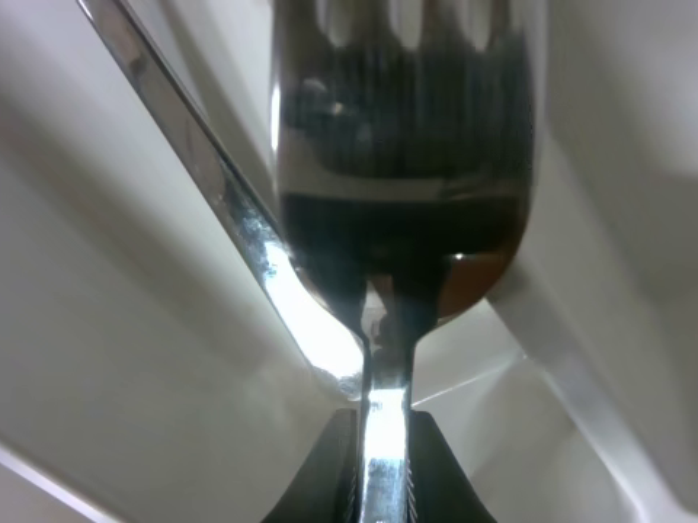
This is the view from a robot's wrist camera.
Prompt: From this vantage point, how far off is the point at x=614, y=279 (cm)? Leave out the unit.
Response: 10.2

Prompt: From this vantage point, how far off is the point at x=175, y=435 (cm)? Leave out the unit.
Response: 12.2

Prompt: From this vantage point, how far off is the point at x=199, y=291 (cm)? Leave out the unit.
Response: 12.6

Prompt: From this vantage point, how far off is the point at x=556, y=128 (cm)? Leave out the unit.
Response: 9.0

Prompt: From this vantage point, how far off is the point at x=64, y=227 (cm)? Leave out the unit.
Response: 11.9

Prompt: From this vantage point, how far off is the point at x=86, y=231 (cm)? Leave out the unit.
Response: 12.1

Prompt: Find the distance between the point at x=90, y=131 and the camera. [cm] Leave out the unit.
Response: 10.7

